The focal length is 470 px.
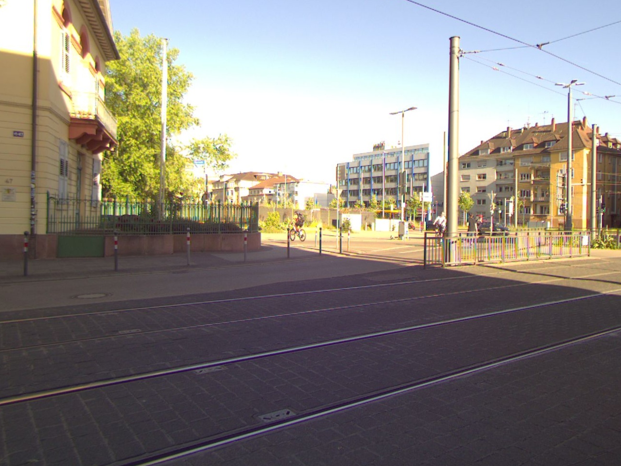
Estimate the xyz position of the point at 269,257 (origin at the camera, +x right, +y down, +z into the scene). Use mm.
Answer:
(-1345, 767, 15421)

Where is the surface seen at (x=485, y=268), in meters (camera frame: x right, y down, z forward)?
(4.58, 0.90, 12.35)

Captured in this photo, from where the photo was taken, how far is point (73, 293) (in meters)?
8.47

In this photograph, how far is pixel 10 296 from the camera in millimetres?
7963

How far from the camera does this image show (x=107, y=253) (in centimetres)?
1507

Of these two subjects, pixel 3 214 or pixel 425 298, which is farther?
pixel 3 214

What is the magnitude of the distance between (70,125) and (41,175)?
3043 mm

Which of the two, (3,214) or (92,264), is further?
(3,214)

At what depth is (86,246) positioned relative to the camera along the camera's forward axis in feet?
48.5

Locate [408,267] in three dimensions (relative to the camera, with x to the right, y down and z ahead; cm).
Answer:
(254, 84, 1218)

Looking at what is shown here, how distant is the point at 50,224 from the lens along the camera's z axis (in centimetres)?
1461

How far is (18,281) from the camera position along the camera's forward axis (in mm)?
10024

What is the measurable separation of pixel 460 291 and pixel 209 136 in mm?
54967

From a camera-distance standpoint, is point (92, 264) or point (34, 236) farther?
point (34, 236)

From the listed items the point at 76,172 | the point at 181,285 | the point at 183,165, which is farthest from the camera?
the point at 183,165

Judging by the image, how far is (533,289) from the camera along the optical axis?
29.1ft

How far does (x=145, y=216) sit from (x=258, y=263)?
15.7 ft

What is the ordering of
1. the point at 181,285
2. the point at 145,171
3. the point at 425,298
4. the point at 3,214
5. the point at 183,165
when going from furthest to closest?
the point at 183,165, the point at 145,171, the point at 3,214, the point at 181,285, the point at 425,298

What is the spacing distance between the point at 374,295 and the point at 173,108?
47.7 m

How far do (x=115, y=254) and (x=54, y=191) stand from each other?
9.73 feet

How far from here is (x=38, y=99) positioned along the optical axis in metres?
13.7

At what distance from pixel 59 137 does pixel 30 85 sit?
2.15 metres

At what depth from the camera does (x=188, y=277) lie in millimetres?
10503
